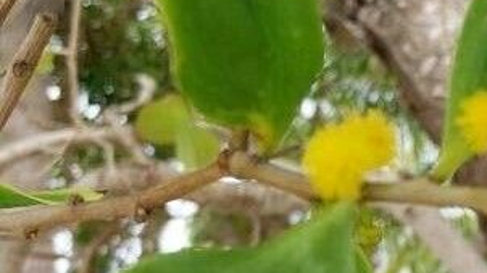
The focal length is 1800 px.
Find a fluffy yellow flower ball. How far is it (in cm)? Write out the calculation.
Pixel: (349, 154)
Edges: (313, 184), (389, 120)
Size in pixels = sqrt((389 - 313)^2 + (184 - 120)^2) = 99 px
Actual size: about 1.3 cm
Depth = focal length * actual size / size in pixels = 1800 * 1.3 / 99 = 23.6 cm
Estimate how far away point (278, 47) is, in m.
0.238
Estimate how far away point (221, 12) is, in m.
0.231
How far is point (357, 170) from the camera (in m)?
0.236
